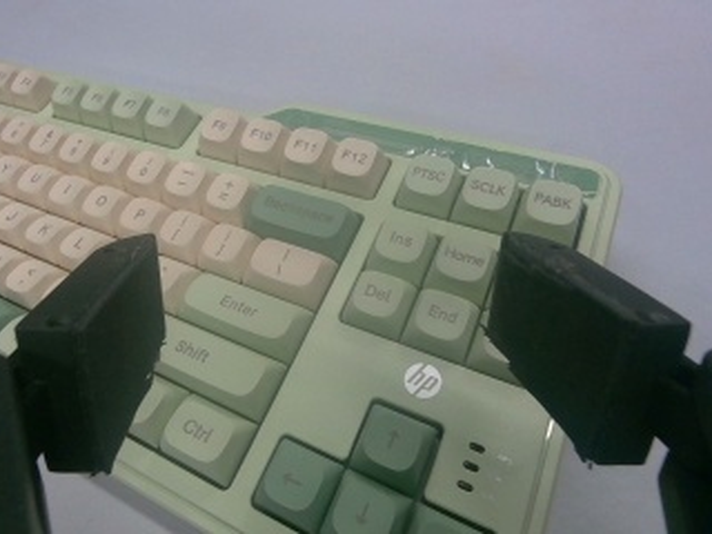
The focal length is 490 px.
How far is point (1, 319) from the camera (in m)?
0.163
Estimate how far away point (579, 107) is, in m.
0.220
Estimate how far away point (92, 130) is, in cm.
21.4
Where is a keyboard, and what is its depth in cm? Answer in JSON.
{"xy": [337, 417], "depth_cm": 13.2}
